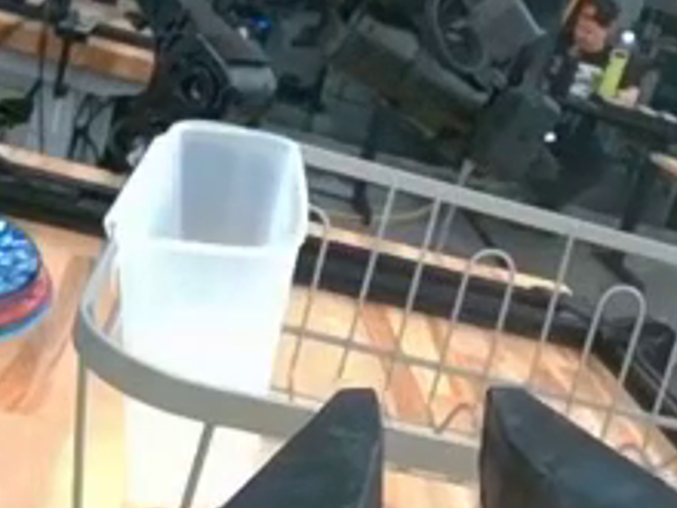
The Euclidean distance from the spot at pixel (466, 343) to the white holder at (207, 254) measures 44.1 centimeters.
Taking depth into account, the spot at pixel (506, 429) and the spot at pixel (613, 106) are 457.7 centimeters apart.
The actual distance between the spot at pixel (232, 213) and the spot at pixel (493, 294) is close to 39.4 centimeters.
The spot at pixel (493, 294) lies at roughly 82.8 centimeters from the camera.
